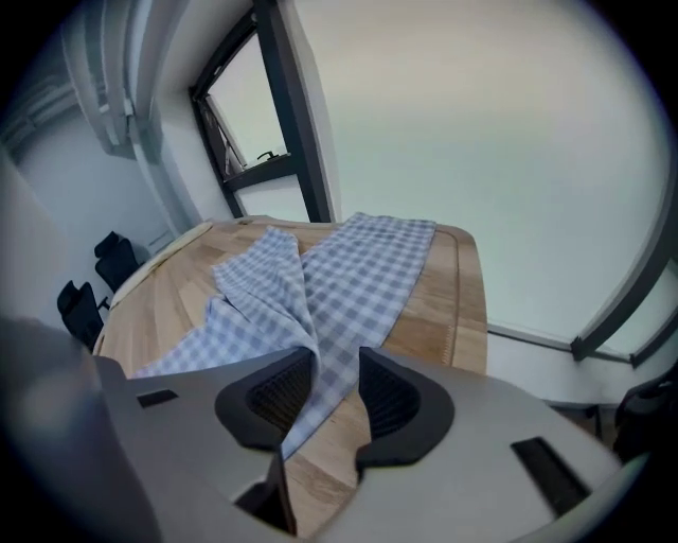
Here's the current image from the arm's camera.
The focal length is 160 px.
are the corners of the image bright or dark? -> dark, nearly black
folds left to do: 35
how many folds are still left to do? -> 35 folds left
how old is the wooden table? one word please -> unknown
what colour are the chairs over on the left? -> the chairs on the left are black.
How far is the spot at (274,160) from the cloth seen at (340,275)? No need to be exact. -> 81cm
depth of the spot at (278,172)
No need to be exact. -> 76cm
